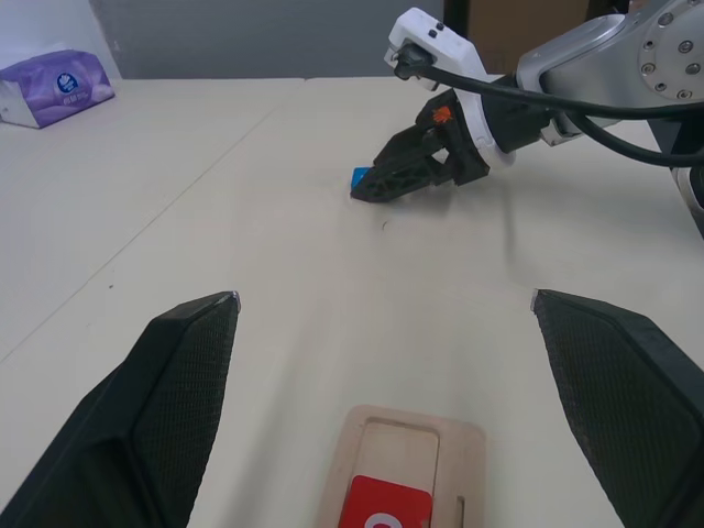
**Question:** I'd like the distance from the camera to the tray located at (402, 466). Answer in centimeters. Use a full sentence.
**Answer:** Relative to the camera, the tray located at (402, 466) sits at a depth of 17.5 centimeters.

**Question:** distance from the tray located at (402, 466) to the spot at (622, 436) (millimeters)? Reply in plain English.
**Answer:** Straight-line distance, the tray located at (402, 466) to the spot at (622, 436): 119 millimeters.

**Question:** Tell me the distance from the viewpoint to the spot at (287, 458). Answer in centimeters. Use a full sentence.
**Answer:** The estimated depth of the spot at (287, 458) from the camera is 18.5 centimeters.

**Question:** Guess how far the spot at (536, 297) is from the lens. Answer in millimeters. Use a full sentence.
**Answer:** The spot at (536, 297) appears at a camera distance of 104 millimeters.

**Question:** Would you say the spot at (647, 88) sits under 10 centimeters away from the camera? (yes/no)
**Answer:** No.

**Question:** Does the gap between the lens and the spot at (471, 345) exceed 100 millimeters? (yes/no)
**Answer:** Yes.

